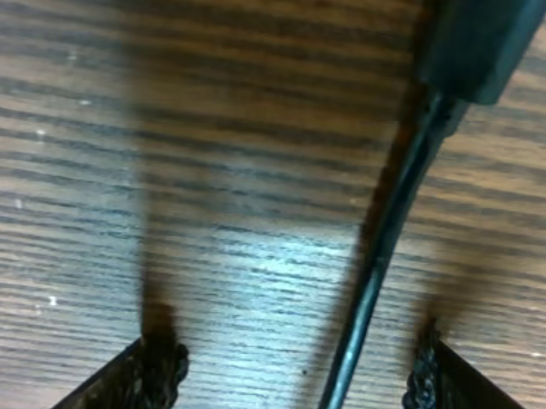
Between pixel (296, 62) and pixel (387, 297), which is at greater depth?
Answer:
pixel (387, 297)
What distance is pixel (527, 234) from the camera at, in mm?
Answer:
78 mm
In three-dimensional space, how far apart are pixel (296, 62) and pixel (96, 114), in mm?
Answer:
31 mm
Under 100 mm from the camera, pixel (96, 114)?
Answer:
yes
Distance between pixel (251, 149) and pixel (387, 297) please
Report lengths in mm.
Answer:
41 mm
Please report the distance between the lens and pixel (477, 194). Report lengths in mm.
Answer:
74 mm
